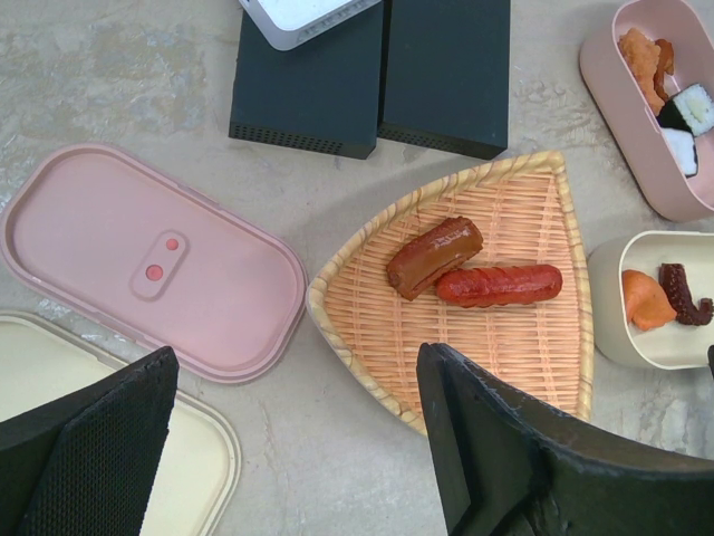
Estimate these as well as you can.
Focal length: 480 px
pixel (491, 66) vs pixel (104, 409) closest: Pixel (104, 409)
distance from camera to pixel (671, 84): 44.6 cm
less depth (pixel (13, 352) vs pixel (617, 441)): Pixel (617, 441)
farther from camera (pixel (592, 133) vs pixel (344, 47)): Pixel (592, 133)
